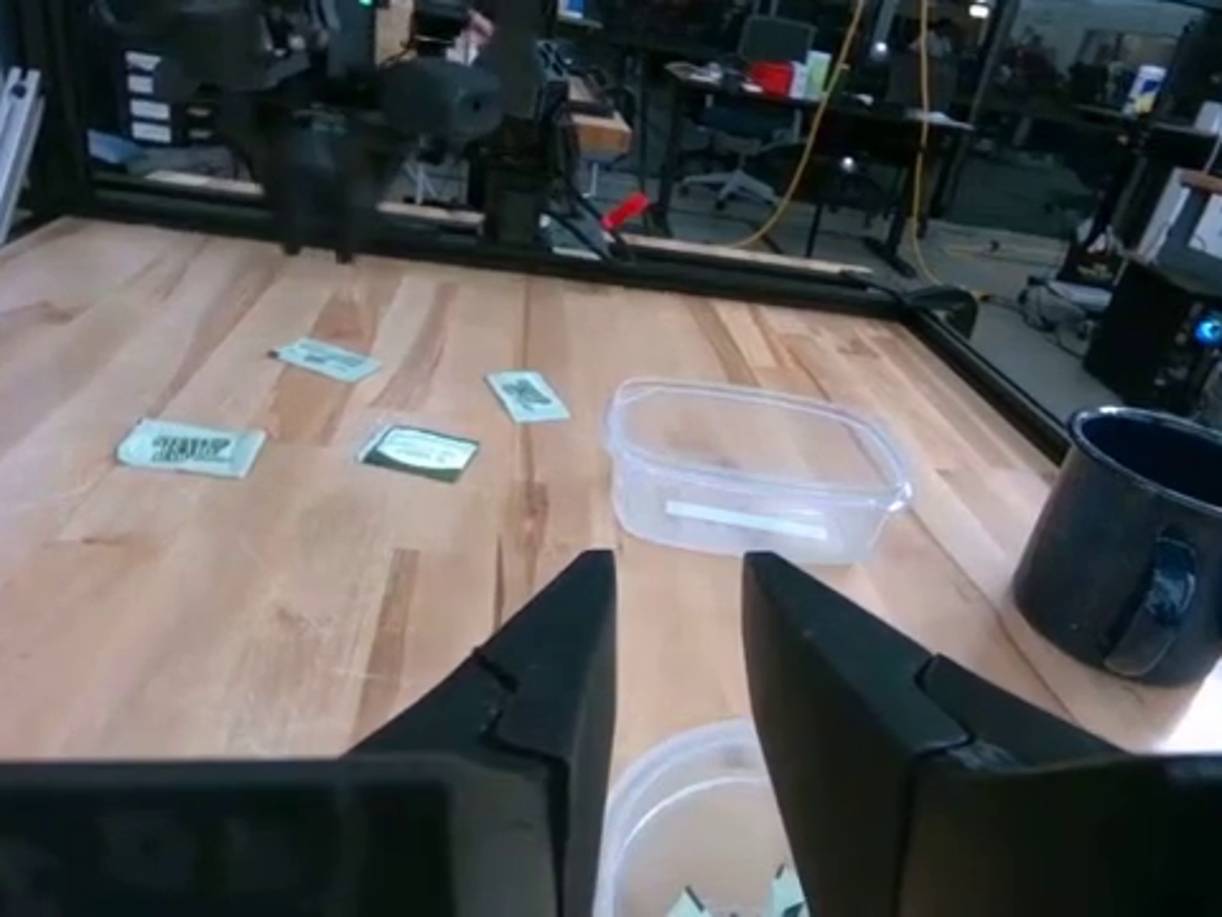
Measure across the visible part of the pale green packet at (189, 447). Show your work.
Physical size ≈ 6.1 cm
Endpoints: (124, 441), (255, 455)
Size in pixels = √((255 − 124)² + (455 − 441)²) = 132 px
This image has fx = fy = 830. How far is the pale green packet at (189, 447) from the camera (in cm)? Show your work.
Distance = focal length × physical size / size in pixels = 830 × 6.1 / 132 = 38.4 cm
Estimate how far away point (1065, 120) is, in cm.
399.6
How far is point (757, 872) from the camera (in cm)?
22.1
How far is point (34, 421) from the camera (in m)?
0.40
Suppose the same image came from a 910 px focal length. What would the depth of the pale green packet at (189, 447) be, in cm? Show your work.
Distance = focal length × physical size / size in pixels = 910 × 6.1 / 132 = 42.1 cm
